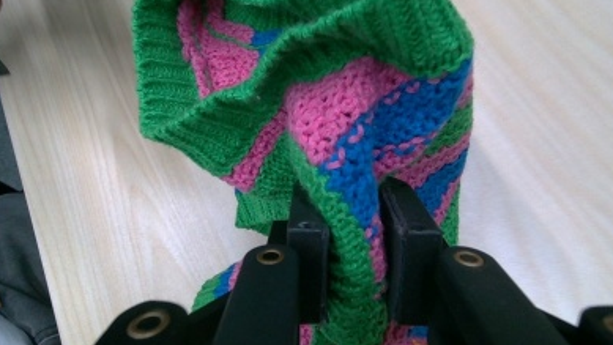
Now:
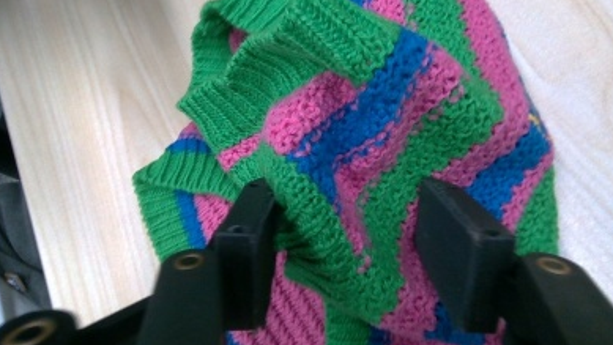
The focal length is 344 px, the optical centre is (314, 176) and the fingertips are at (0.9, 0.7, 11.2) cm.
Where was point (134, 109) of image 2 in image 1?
[126, 151]
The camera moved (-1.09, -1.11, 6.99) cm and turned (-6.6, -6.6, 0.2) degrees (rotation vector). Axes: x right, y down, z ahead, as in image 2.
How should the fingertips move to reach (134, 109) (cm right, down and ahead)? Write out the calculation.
Match in image 1: (126, 151)
Lens distortion: small
With the camera's turn undone = (126, 151) rotated by (6.6, 6.6, -0.2) degrees = (172, 114)
Parallax in x = 172 − 134 = 38 px
Pixels from centre = 172 − 314 = -142 px
Depth = (focal length × move right − pixels from centre × move ahead) / parallax = (344 × (-1.09) − (-142) × 6.99) / 38 = (-374.96 − (-992.58)) / 38 = 617.62 / 38 = 16.3 cm
Right of the camera = (x − centre x) × depth / focal length = (134 − 314) × 16.3 / 344 = -8.5 cm
Down from the camera = (y − centre y) × depth / focal length = (109 − 176) × 16.3 / 344 = -3.2 cm
From the fingertips = (right, down, depth) − fingertips = (-8.5, -3.2, 16.3) − (0.9, 0.7, 11.2) = (-9.4, -3.9, 5.1) cm
Between the fingers? no
